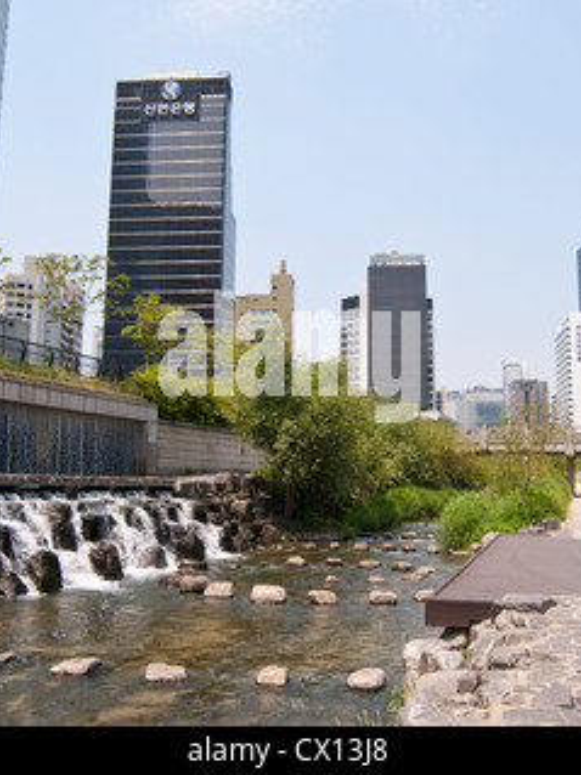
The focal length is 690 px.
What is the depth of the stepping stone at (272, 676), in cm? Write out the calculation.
Endpoints: (255, 677), (289, 677)
Real size ≈ 39.2 cm
Apparent size = 289 - 255 = 34 px
Distance = focal length · real size / apparent size = 690 · 39.2 / 34 = 795.5 cm
